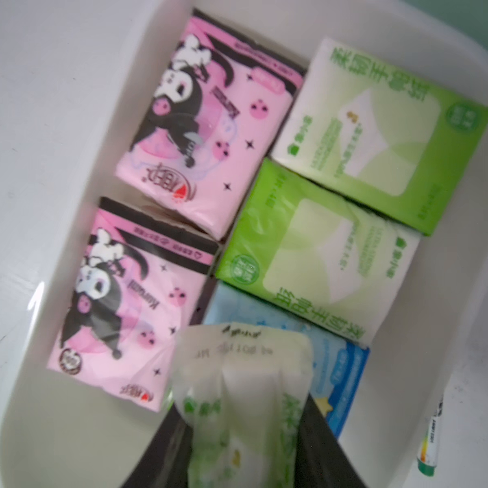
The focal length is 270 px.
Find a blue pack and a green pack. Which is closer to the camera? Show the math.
Blue pack: at (340, 371), depth ≈ 11.6 cm
Green pack: at (242, 371), depth ≈ 6.9 cm
Compare the depths: 6.9 < 11.6
Answer: green pack
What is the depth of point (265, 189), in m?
0.110
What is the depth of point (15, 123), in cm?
16.6
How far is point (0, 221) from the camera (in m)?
0.168
